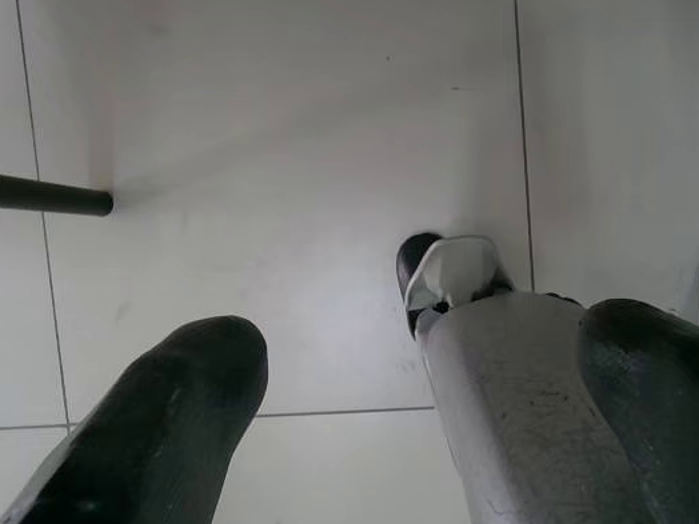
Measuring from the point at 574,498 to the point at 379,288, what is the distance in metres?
0.50

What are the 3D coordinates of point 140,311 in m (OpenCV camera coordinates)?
(-0.243, 0.058, 0.648)

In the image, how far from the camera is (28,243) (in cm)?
65.6

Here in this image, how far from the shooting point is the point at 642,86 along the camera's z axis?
55.0cm

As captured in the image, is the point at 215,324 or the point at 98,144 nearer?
the point at 215,324

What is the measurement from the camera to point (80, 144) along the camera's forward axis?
2.085 feet

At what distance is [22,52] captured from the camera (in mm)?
634

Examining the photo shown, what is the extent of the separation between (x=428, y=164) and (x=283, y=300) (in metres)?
0.22

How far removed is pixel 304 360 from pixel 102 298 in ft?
0.82

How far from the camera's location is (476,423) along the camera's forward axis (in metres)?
0.14

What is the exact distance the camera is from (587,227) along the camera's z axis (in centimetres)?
56.9

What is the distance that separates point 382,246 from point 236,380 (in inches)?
20.37

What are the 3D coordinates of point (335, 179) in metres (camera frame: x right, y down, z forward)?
(-0.014, -0.090, 0.601)

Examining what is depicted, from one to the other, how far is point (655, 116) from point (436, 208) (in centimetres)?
24.6

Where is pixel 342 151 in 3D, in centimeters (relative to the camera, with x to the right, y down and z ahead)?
(-0.7, -12.0, 59.6)

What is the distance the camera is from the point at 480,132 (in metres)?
0.57

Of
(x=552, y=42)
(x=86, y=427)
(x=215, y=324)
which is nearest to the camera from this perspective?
(x=86, y=427)

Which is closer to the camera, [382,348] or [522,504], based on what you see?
[522,504]

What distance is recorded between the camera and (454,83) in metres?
0.57

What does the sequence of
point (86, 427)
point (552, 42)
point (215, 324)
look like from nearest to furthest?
1. point (86, 427)
2. point (215, 324)
3. point (552, 42)

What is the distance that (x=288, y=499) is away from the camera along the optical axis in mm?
648

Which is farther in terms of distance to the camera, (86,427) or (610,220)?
(610,220)

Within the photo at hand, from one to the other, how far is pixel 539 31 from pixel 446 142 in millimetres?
146
